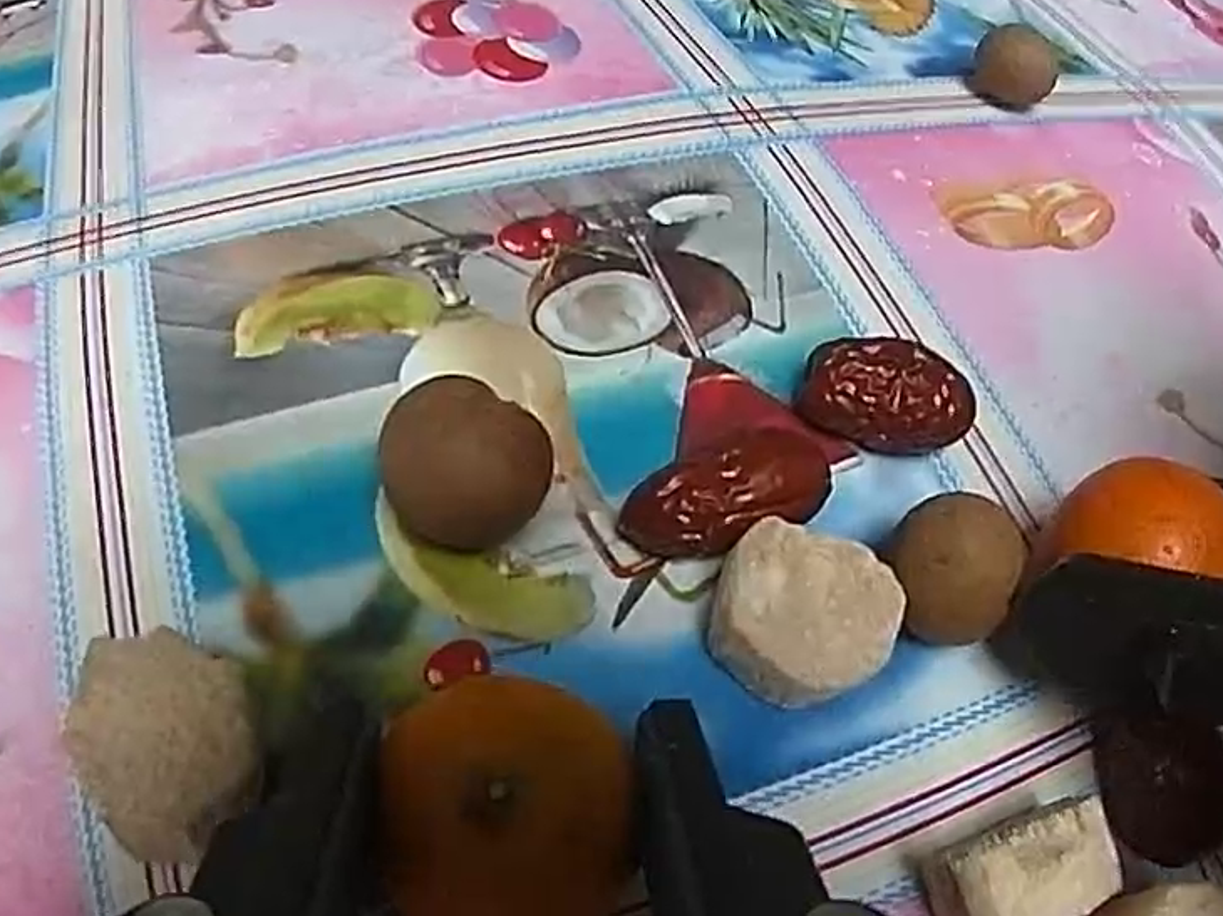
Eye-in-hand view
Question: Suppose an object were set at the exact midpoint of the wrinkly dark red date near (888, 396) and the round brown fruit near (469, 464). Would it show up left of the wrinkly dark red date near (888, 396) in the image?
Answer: yes

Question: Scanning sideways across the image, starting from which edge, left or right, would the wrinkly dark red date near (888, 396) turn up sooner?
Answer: right

